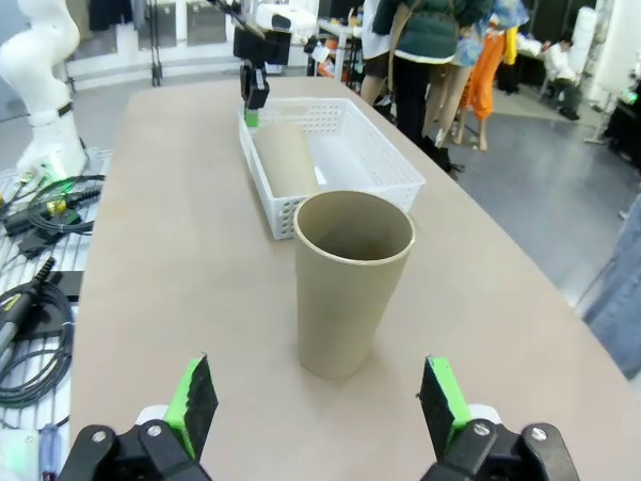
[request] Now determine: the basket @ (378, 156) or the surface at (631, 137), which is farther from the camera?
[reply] The surface at (631, 137)
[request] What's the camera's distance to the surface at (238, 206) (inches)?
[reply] 21.5 inches
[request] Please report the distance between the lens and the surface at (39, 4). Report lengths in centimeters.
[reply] 54.2 centimeters
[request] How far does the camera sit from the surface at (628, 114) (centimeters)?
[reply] 328.9 centimeters
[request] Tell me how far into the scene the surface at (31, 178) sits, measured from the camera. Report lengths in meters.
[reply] 0.720 meters
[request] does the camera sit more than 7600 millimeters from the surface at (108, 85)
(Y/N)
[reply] N
